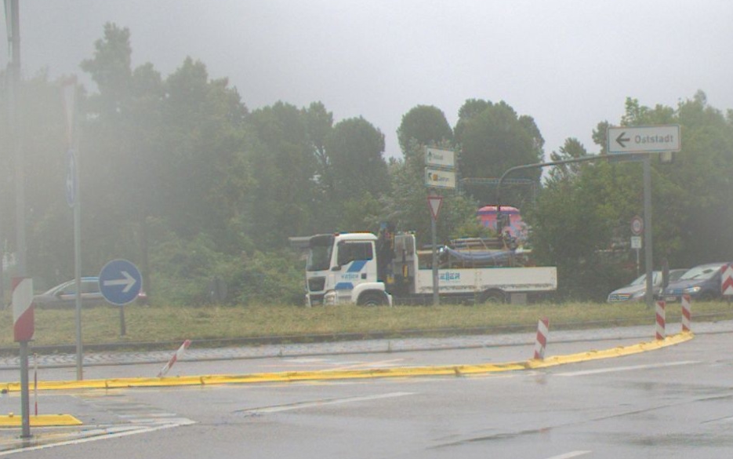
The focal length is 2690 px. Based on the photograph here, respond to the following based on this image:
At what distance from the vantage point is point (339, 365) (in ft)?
103

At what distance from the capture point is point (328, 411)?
76.3 ft

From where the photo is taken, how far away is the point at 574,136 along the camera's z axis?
4603 centimetres

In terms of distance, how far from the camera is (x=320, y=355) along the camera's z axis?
32949mm

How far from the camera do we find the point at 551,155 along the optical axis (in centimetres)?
4581

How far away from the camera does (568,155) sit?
150 feet

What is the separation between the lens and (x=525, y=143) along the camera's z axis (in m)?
45.6

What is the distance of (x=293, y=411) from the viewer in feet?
76.7

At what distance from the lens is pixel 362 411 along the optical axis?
23353 millimetres
